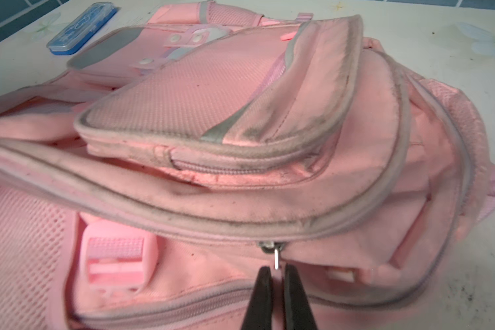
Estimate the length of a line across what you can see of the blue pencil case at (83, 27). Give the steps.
Physical span ≈ 16.0 cm
Endpoints: (54, 54), (111, 2)
Span in pixels = √((111 - 54)² + (54 - 2)²) = 77 px
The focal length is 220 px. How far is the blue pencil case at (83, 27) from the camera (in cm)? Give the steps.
Depth = focal length × physical span / span in pixels = 220 × 16.0 / 77 = 45.7 cm
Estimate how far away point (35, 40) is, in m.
0.462
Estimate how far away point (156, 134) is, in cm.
10.2
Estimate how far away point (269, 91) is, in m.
0.132
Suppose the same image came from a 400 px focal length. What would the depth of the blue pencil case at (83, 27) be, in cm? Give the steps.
Depth = focal length × physical span / span in pixels = 400 × 16.0 / 77 = 83.1 cm
